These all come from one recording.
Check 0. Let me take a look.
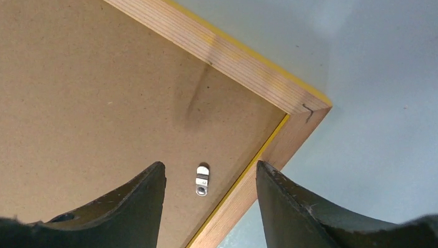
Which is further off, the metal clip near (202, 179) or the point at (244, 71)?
The metal clip near (202, 179), it's more distant.
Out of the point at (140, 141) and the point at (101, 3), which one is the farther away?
The point at (140, 141) is farther.
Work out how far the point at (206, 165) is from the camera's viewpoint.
Looks like 177 mm.
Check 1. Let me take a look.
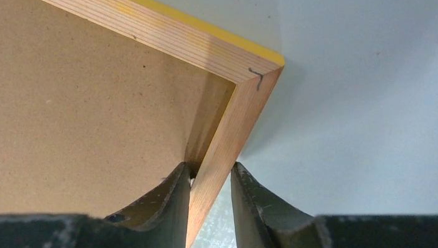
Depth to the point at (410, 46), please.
The camera is 118 mm from the point at (410, 46).
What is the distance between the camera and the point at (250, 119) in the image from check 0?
Estimated at 162 mm.
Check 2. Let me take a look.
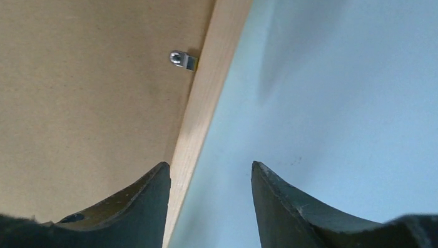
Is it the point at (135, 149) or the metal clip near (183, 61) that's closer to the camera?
Going with the metal clip near (183, 61).
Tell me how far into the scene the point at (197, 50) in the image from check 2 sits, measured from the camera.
144 mm.
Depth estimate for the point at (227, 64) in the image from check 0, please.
Somewhere near 147 mm.
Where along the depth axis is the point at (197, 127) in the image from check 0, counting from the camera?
That's 168 mm.
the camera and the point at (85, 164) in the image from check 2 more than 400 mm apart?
No
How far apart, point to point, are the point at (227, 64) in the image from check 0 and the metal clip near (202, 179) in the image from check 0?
I get 79 mm.
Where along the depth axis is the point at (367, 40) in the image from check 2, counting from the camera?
It's 141 mm away.
